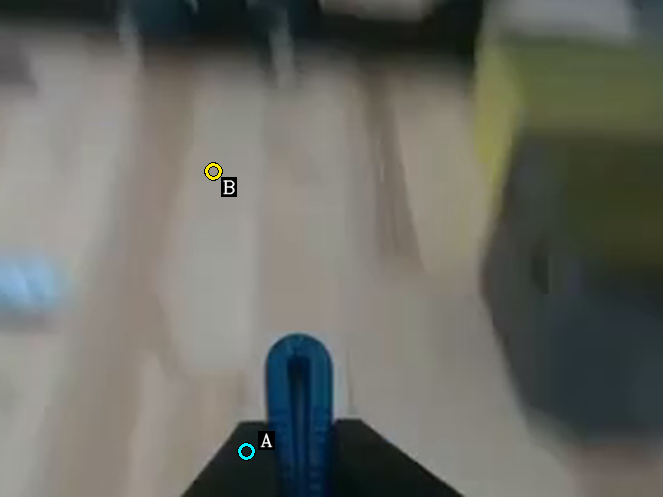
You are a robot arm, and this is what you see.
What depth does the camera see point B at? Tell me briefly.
445 millimeters from the camera.
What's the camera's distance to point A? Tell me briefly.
Roughly 92 millimeters.
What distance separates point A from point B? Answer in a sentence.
It comes to 366 millimeters.
